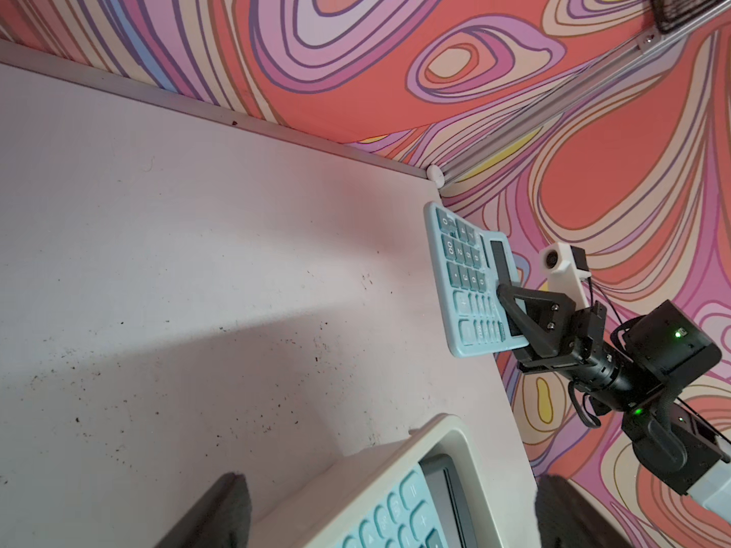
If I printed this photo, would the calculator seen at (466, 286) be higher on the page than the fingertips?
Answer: yes
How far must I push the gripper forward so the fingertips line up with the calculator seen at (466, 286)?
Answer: ~18.7 cm
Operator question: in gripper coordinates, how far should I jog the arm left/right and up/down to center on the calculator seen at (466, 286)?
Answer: right by 4.5 cm, down by 2.5 cm
